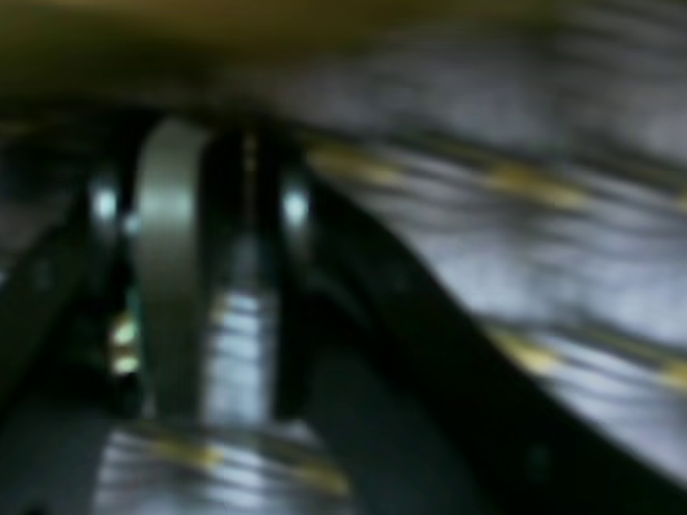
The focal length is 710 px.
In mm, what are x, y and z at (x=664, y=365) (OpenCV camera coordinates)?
(50, 17, 124)

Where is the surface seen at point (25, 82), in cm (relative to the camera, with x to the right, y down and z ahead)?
(-5.7, -3.1, 11.8)

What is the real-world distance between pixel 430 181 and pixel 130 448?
74 mm

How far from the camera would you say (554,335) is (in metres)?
0.12

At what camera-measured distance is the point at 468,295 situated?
12.2 centimetres

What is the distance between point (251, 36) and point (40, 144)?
44 mm

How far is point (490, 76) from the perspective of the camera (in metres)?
0.12

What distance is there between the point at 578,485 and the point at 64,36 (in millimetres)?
100

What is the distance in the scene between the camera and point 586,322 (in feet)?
0.40

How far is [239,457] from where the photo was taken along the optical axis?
13.2 cm

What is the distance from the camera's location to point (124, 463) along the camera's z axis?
5.23 inches

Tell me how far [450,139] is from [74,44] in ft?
0.21

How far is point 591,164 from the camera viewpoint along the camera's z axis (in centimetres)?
11.7

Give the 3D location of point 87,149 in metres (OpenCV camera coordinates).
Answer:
(-0.046, -0.019, 0.121)

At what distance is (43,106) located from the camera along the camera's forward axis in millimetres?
120

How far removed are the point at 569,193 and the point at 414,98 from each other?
1.12 inches

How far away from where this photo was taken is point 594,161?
0.12 m
